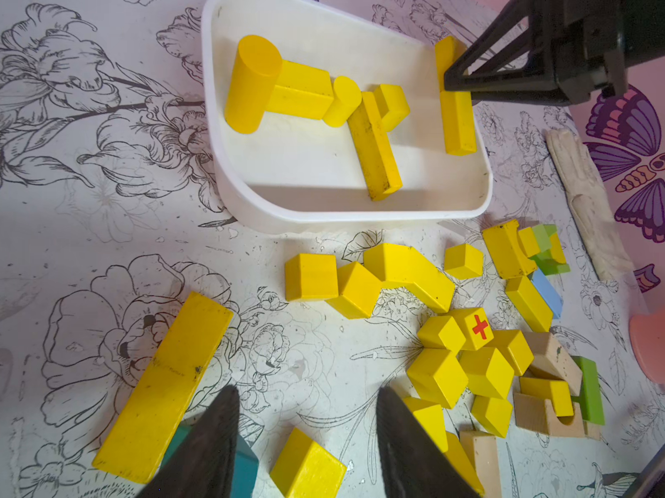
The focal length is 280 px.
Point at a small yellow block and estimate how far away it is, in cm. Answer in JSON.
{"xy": [306, 467], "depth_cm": 16.2}
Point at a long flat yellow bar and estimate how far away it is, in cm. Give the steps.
Location: (166, 384)
Edge pixels: (141, 376), (189, 404)
Size in pixels = √((189 − 141)² + (404 − 376)²) = 56 px
Actual size ≈ 2.9 cm
Distance from the camera = focal length × actual size ÷ size in pixels = 280 × 2.9 ÷ 56 = 14.5 cm
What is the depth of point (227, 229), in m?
0.21
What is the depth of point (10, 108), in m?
0.17
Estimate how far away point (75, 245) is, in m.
0.17
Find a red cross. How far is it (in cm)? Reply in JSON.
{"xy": [476, 329], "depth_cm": 25.0}
